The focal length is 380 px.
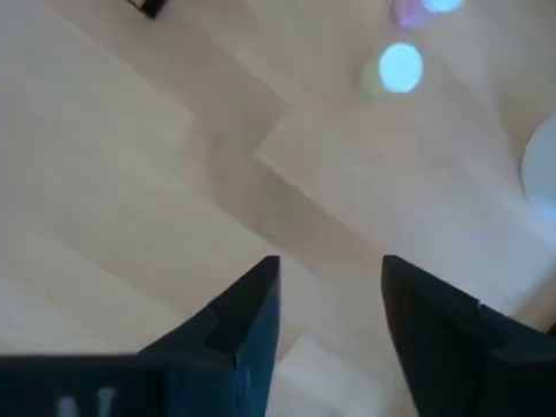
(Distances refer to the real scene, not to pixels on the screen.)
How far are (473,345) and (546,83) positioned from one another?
0.300 m

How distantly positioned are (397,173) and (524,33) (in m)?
0.140

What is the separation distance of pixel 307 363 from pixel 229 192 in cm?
16.7

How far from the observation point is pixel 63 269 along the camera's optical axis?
0.996 feet

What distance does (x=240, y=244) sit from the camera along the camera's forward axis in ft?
0.991

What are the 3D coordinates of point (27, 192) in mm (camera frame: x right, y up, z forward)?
(-187, 12, 289)

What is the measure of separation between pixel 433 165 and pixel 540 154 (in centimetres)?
8.3

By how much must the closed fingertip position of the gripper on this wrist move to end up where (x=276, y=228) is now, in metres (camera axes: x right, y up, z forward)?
(-0.018, 0.002, 0.191)

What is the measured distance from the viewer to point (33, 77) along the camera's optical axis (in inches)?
10.61

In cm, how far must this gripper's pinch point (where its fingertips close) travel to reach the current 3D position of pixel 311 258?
19.9

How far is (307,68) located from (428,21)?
96 millimetres

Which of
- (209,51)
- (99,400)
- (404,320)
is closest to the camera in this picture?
(99,400)

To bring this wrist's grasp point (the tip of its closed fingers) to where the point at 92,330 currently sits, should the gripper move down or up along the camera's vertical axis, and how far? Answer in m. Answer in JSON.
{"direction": "down", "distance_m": 0.083}

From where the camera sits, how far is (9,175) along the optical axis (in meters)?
0.286

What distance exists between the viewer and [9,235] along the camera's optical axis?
29.7 centimetres

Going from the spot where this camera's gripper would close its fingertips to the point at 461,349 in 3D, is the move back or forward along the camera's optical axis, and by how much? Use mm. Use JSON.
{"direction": "back", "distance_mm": 41}

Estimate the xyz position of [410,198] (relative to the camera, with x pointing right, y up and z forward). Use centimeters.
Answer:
(10.8, 0.8, 29.5)

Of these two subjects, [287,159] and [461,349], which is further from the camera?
[287,159]

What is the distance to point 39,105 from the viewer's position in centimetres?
27.4

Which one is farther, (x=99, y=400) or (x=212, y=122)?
(x=212, y=122)

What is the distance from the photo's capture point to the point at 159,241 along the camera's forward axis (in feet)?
0.984

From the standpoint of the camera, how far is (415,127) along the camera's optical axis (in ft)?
0.924

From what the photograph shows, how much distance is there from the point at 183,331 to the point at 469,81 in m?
0.292

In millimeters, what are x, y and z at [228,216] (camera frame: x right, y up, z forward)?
(-38, -6, 296)

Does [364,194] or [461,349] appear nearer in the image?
[461,349]

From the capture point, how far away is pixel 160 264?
0.305m

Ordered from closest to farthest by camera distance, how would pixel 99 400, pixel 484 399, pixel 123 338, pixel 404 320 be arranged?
1. pixel 99 400
2. pixel 484 399
3. pixel 404 320
4. pixel 123 338
